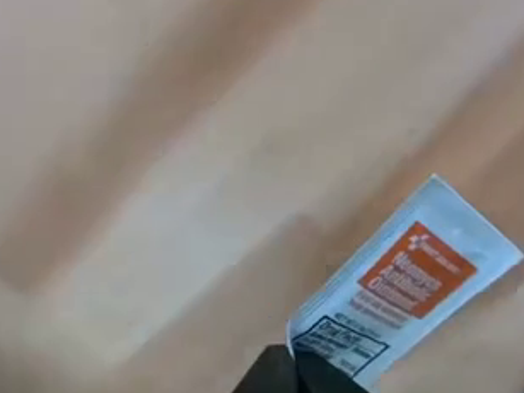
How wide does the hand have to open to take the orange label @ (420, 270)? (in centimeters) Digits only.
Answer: 1.6
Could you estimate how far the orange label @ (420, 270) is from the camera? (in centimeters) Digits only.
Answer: 11.3
